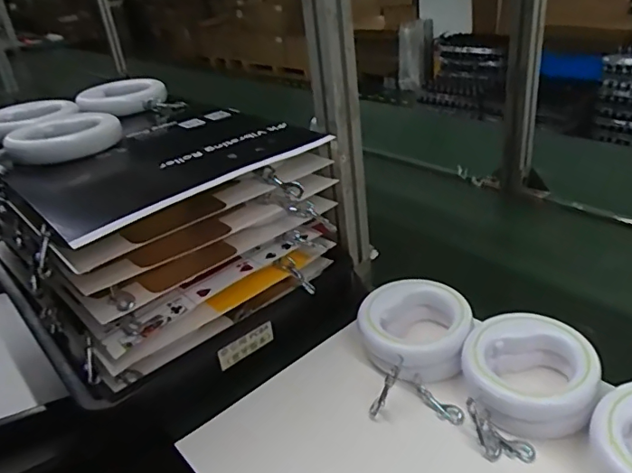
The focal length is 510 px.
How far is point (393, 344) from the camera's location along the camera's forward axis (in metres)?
0.569

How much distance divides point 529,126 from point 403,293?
1.526 ft

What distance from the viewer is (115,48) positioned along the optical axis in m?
1.875

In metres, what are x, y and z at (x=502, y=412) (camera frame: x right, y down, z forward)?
(0.186, 0.177, 0.499)

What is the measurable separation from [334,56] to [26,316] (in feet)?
1.646

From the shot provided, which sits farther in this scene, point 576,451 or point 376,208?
point 376,208

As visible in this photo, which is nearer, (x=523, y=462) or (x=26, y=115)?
(x=523, y=462)

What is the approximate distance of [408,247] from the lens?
1.228 metres

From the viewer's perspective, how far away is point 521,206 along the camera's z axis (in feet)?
3.168

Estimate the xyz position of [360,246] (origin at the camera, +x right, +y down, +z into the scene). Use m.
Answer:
(0.062, 0.014, 0.704)

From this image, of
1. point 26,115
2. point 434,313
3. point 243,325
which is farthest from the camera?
point 26,115

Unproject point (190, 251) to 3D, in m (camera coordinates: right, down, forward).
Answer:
(-0.133, 0.016, 0.549)

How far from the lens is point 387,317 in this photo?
627 mm

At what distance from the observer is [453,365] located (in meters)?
0.564

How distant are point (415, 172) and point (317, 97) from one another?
1.919 ft

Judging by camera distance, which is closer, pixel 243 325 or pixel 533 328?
pixel 533 328

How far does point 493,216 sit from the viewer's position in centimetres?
102.7

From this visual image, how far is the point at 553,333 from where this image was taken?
20.97 inches

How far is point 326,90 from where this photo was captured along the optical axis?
0.597m

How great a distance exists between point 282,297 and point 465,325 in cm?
22.4

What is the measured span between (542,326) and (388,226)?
679 mm

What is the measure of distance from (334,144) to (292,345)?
0.875 ft

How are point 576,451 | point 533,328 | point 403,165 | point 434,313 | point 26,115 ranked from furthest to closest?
1. point 403,165
2. point 26,115
3. point 434,313
4. point 533,328
5. point 576,451
